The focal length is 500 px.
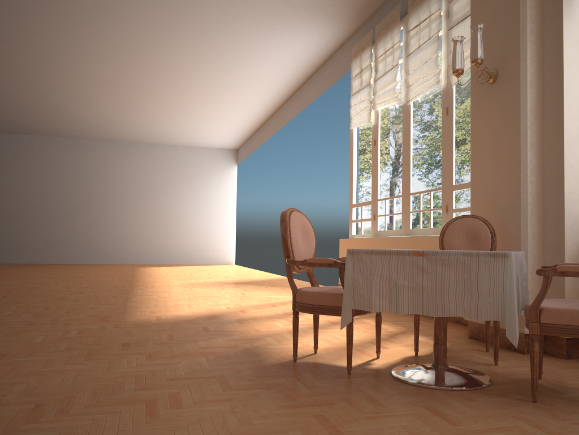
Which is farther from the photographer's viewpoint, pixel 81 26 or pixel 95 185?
pixel 95 185

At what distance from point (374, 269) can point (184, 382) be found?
1.11 m

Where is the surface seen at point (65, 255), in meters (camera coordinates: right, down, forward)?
(-7.07, 1.01, 15.81)

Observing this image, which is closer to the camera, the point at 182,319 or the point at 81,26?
the point at 182,319

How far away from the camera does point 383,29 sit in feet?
21.3

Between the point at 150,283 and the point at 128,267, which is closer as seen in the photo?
the point at 150,283

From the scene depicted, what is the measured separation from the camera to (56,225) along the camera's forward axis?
15.8 meters

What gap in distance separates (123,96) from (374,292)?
10309mm

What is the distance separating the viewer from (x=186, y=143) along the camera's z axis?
16.5 m

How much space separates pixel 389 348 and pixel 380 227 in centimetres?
322

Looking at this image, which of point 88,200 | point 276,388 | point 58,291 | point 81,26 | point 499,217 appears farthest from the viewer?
point 88,200

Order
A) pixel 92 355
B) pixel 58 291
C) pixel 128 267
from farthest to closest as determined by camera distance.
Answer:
1. pixel 128 267
2. pixel 58 291
3. pixel 92 355

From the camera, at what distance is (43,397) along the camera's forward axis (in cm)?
223

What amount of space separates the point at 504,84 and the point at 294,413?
2764 millimetres

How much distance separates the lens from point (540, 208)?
3.38m

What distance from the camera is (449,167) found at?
16.5 feet

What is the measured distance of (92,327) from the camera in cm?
409

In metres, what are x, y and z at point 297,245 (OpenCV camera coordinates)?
(0.05, 0.13, 3.06)

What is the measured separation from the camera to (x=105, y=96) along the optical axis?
1135cm

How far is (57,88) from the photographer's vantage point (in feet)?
35.6

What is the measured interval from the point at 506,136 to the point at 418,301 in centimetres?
176

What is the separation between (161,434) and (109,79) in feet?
31.7

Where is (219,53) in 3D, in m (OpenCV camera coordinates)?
(-1.21, -2.95, 8.72)
